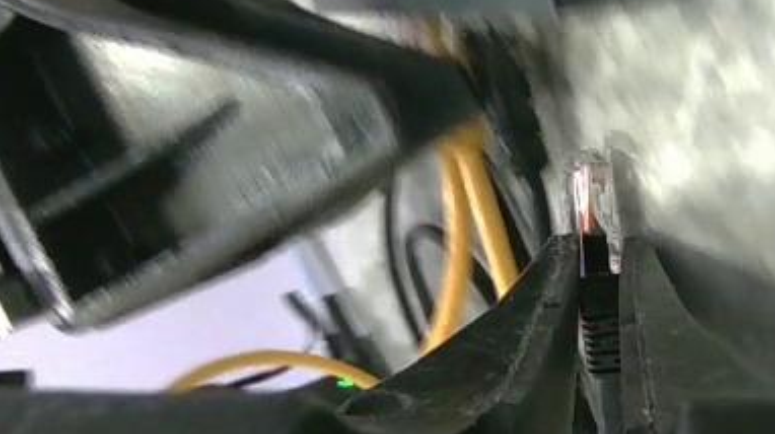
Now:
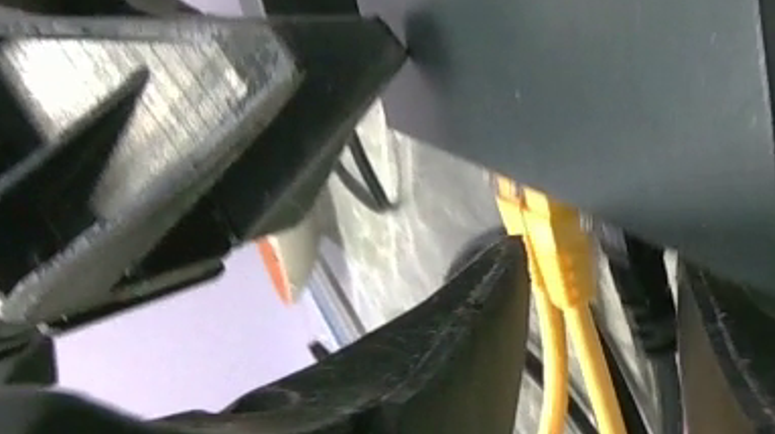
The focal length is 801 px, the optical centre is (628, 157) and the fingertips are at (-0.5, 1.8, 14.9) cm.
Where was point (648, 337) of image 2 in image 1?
[515, 162]
